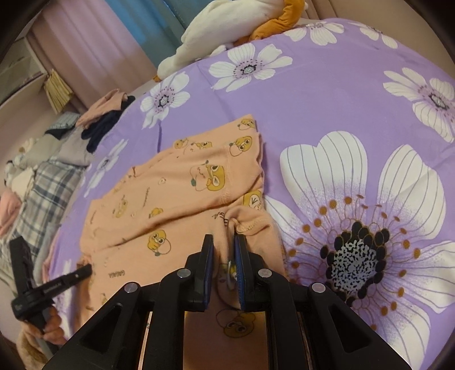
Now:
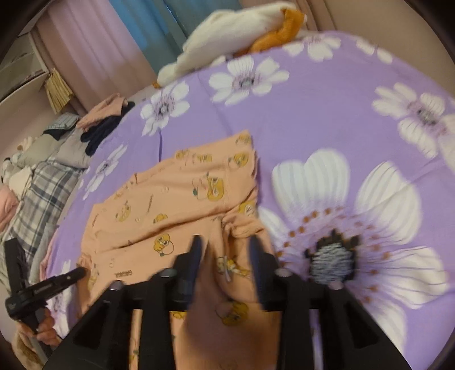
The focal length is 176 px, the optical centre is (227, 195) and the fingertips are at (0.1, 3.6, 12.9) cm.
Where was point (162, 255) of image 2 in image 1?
[157, 254]
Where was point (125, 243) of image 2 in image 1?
[120, 240]
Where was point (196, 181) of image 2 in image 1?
[194, 170]
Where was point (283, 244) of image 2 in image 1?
[296, 240]
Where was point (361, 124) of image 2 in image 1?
[373, 107]
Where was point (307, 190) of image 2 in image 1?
[321, 176]
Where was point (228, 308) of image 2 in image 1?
[232, 317]
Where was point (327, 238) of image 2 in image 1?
[348, 233]
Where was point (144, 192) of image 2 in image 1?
[141, 185]
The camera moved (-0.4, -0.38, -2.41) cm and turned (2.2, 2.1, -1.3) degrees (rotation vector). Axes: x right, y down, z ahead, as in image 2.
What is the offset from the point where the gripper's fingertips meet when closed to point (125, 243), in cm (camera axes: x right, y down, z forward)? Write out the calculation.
Same point in image 1: (120, 240)
Lens distortion: too large to triangulate
Depth ≈ 20.2 cm
Right of the camera ≈ -13.6 cm
Down from the camera ≈ 6.4 cm
Offset = (right, down, depth) − fingertips = (-13.6, 6.4, 20.2) − (0.1, 3.6, 12.9) = (-13.7, 2.8, 7.3) cm
Between the fingers? no
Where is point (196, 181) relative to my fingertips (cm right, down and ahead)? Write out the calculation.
Same point in image 1: (194, 170)
Lens distortion: small
Without the rotation = (194, 170) rotated by (-2.2, -2.1, 1.3) degrees = (188, 176)
Shift in x = 188 − 196 = -8 px, too small to triangulate
Depth ≈ 22.4 cm
Right of the camera = (x − centre x) × depth ÷ focal length = (196 − 227) × 22.4 ÷ 176 = -3.9 cm
Down from the camera = (y − centre y) × depth ÷ focal length = (181 − 195) × 22.4 ÷ 176 = -1.8 cm
Offset = (right, down, depth) − fingertips = (-3.9, -1.8, 22.4) − (0.1, 3.6, 12.9) = (-4.0, -5.4, 9.5) cm
Between the fingers? no
